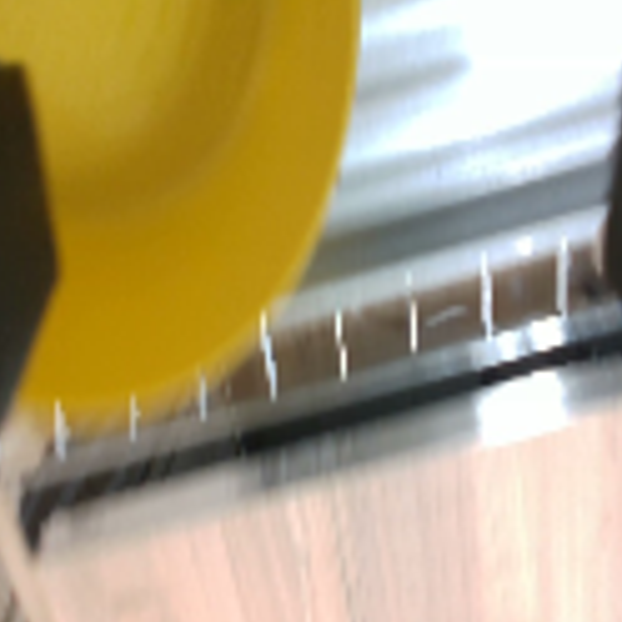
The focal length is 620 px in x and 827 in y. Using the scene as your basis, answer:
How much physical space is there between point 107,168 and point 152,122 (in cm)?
1.4

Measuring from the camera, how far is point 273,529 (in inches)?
11.15

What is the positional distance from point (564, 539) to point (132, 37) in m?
0.250

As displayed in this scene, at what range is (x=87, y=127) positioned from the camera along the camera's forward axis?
14.8cm

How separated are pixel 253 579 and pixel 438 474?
96mm

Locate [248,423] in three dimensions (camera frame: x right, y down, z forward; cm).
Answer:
(-2.5, 3.4, 25.2)

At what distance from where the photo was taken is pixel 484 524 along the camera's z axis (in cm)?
28.5

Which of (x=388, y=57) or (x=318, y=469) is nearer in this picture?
(x=388, y=57)

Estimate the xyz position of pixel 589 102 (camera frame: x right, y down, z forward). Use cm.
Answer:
(7.0, -3.9, 15.7)

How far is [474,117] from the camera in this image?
157 mm

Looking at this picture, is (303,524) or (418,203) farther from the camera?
(303,524)

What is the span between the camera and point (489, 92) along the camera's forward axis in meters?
0.155

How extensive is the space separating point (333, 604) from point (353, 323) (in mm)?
112

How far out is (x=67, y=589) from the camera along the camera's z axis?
11.75 inches

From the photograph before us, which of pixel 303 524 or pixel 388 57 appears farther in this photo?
pixel 303 524

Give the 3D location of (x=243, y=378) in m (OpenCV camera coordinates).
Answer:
(-0.028, 0.021, 0.255)

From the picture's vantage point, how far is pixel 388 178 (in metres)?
0.164

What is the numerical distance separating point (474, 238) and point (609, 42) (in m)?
0.047

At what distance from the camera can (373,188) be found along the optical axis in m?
0.165

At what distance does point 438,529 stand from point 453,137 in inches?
6.57

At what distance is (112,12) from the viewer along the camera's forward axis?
141 mm
